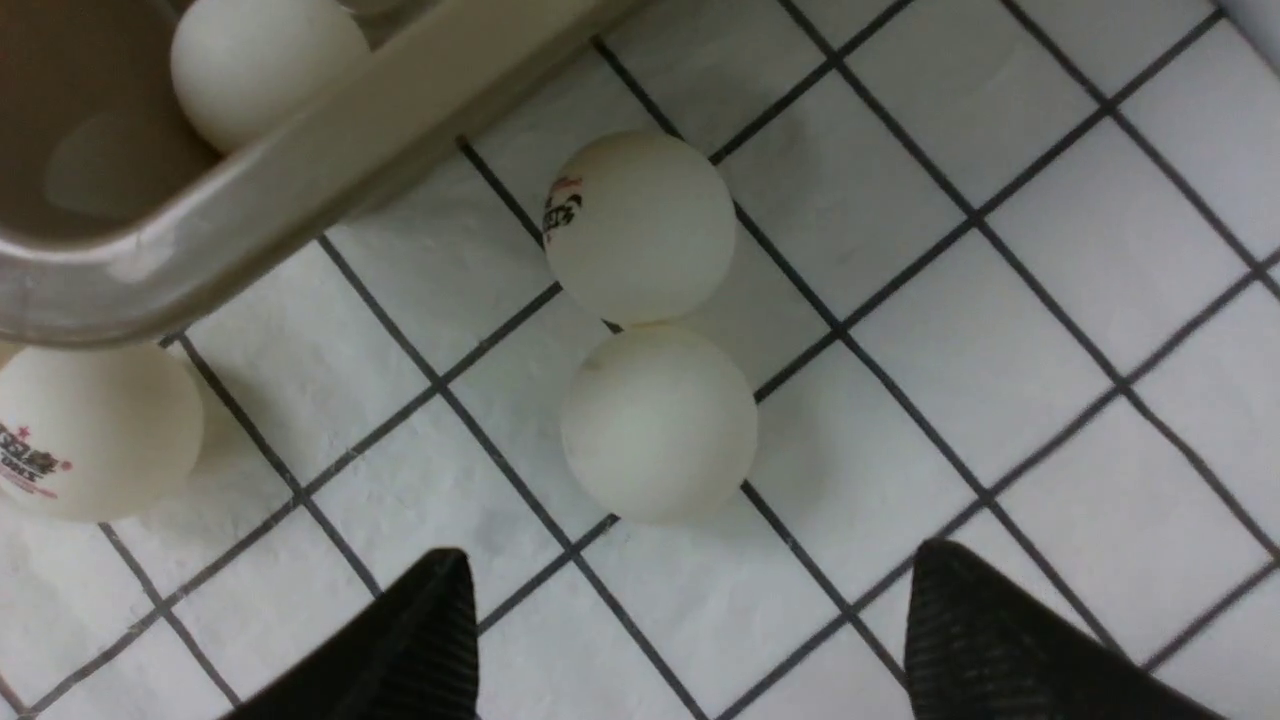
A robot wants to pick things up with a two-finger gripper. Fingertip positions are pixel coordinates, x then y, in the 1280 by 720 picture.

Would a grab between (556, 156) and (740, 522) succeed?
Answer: No

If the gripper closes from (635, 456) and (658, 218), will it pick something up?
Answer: No

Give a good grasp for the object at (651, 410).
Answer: [[600, 538], [693, 139]]

